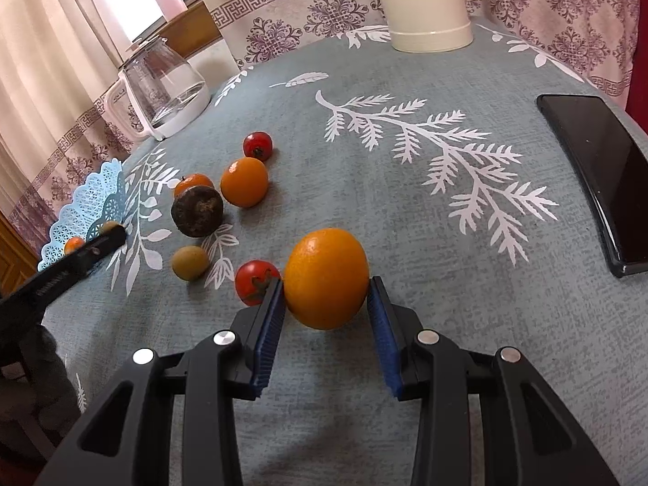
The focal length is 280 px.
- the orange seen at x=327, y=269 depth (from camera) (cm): 11
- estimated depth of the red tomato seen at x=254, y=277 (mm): 143
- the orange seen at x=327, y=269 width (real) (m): 0.04
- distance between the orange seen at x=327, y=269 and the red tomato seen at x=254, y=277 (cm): 6
